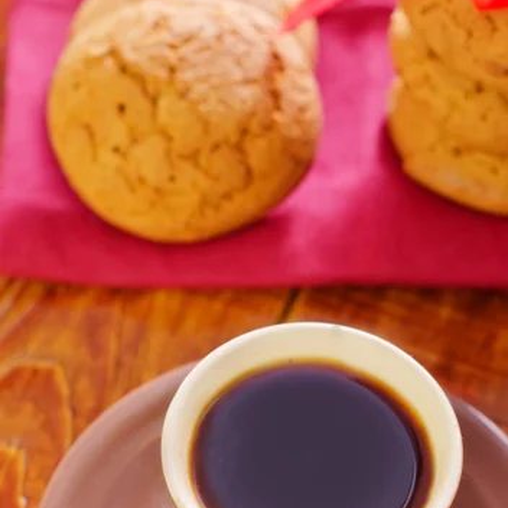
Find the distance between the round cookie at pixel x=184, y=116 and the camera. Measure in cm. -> Close to 48.0 cm.
